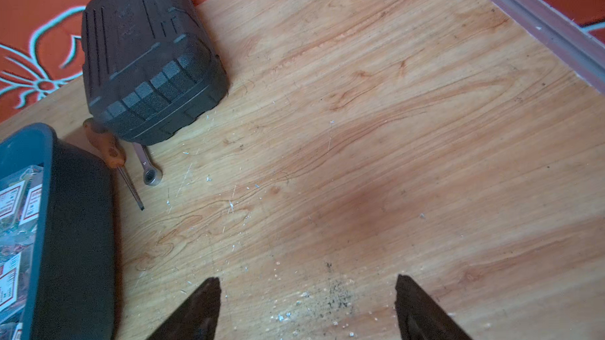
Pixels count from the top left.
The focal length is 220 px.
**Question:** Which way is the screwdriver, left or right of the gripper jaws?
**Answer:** left

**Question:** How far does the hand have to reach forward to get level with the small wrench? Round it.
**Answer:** 16 cm

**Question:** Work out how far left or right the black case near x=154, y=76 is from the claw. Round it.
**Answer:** 15 cm to the left

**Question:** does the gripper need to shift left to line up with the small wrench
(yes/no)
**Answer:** yes

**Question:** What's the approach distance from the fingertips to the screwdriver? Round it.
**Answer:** 20 cm

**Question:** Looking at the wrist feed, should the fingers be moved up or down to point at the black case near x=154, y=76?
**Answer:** up

